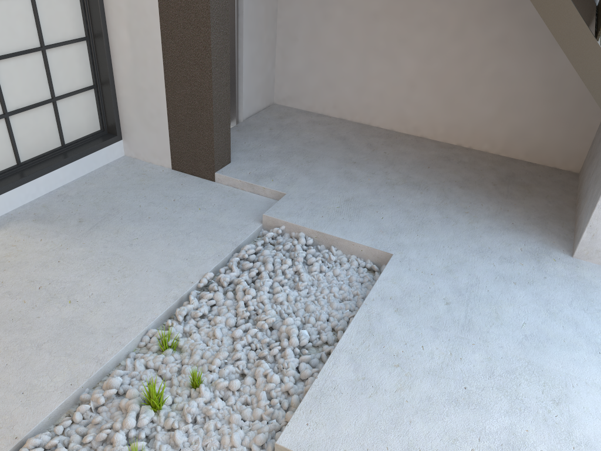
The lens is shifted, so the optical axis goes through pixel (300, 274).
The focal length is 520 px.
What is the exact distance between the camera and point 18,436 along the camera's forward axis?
1.59 meters

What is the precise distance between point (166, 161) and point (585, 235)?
2.32 metres

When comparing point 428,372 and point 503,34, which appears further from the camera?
point 503,34

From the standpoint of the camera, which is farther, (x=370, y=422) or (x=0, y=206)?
(x=0, y=206)

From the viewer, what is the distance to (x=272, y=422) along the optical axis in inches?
67.9

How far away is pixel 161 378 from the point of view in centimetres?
188

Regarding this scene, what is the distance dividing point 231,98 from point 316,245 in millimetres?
1609

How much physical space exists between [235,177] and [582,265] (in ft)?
6.15

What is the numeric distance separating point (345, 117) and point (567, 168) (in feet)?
5.18

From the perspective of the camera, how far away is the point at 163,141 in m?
3.07

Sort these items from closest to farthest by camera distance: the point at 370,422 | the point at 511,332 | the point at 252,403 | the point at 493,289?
the point at 370,422 < the point at 252,403 < the point at 511,332 < the point at 493,289

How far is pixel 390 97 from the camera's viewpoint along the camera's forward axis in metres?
3.68

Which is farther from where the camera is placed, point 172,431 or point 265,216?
point 265,216

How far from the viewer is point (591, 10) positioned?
293 centimetres

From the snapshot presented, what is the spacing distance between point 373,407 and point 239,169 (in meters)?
1.84

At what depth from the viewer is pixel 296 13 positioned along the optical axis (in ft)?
12.0

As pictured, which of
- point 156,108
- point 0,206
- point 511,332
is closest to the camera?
point 511,332

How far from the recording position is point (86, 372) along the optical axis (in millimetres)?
1813

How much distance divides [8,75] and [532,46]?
2.93m

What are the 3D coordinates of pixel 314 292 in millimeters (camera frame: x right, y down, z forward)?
(61, 81, 2303)

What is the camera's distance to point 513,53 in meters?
3.21

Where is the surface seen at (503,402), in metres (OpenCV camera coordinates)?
(0.69, 0.43, 1.76)

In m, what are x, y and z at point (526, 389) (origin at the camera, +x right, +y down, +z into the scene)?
(0.79, 0.40, 1.81)
